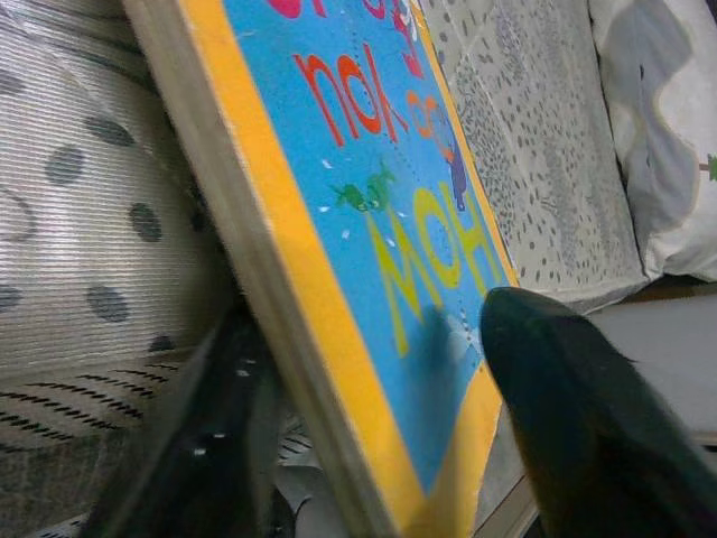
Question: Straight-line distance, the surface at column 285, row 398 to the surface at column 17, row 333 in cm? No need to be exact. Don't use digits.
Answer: Four centimetres

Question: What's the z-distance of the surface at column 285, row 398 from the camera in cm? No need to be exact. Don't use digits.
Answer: Eight centimetres

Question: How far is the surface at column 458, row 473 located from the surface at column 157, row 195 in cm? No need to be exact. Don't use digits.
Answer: Nine centimetres

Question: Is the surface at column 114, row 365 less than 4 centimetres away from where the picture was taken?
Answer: No

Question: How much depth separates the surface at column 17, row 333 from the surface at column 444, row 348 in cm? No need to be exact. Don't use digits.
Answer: Five centimetres

